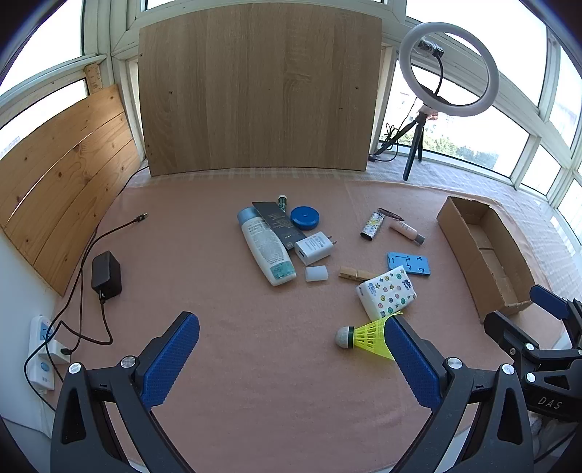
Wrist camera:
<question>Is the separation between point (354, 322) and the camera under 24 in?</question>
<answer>Yes.</answer>
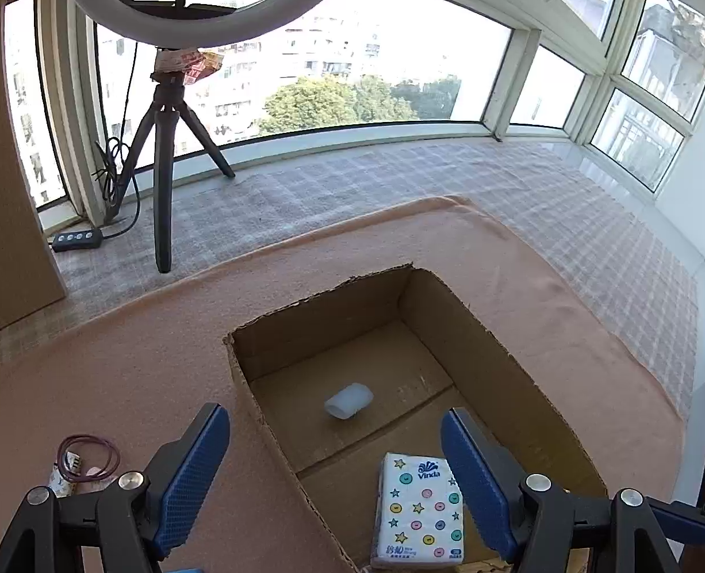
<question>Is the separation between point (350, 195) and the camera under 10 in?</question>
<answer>No.</answer>
